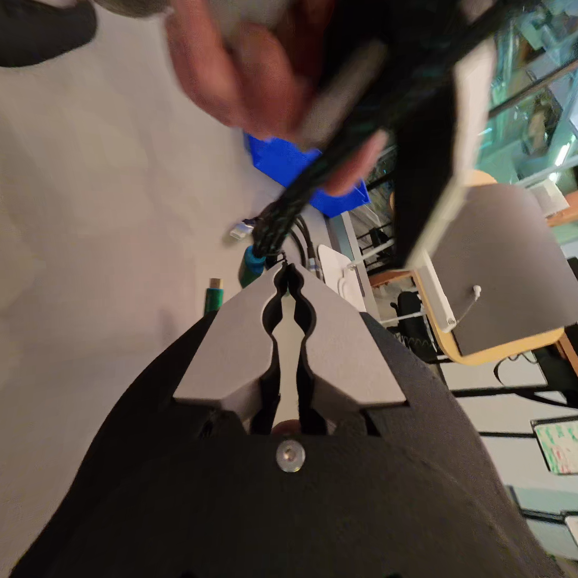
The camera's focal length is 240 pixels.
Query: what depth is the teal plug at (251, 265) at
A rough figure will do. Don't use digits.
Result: six inches
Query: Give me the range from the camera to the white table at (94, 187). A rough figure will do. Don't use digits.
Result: nine inches
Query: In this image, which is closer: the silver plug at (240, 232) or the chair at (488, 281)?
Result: the silver plug
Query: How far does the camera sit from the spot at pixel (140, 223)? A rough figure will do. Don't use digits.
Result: nine inches
